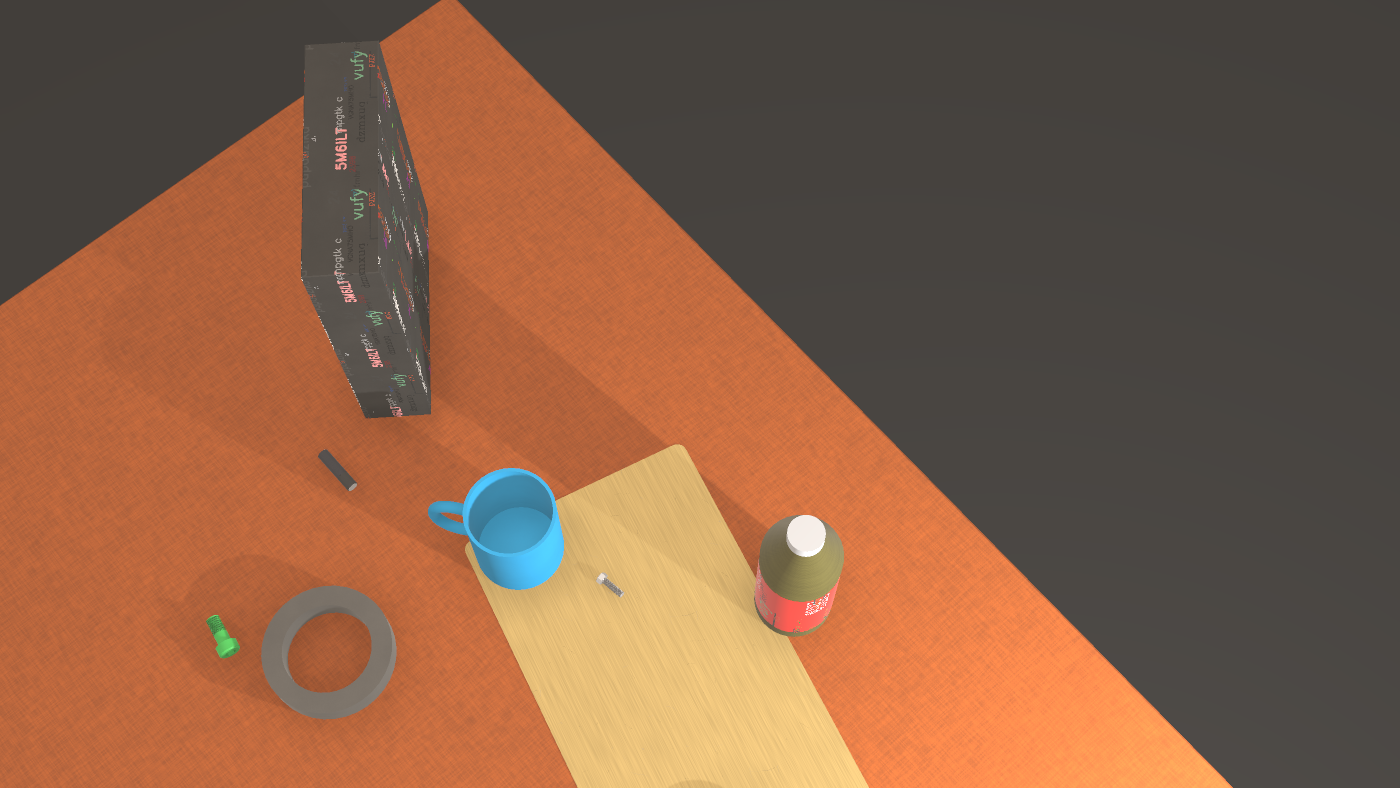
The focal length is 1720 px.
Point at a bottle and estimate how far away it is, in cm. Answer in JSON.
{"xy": [797, 575], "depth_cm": 136.0}
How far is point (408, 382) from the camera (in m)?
1.498
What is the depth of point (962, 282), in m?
2.569
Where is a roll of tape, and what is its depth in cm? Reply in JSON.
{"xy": [300, 616], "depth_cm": 147.2}
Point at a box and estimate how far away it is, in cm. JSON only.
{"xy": [365, 229], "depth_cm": 131.8}
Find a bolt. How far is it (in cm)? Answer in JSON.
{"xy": [222, 637], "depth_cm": 147.2}
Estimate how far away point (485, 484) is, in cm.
145.2
